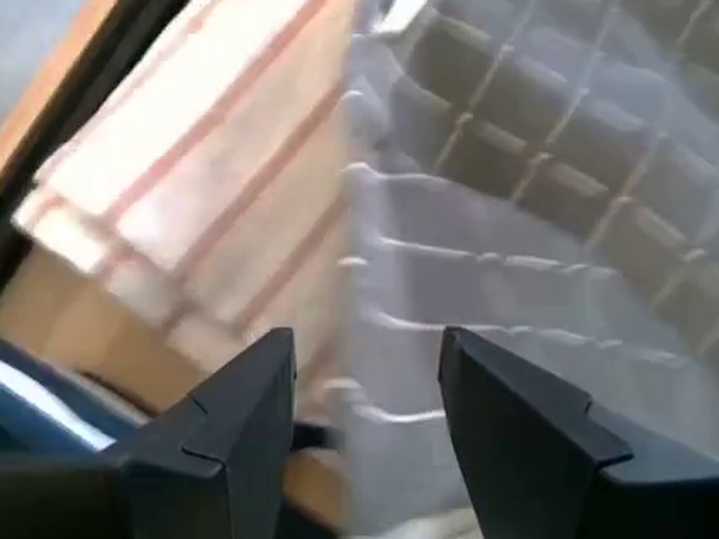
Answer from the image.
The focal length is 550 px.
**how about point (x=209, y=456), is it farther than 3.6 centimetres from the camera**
Yes

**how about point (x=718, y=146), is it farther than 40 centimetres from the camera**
No

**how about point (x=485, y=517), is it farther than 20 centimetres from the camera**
No

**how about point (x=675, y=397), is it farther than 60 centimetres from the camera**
No

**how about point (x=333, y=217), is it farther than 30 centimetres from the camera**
No

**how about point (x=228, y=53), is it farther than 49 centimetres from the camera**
No

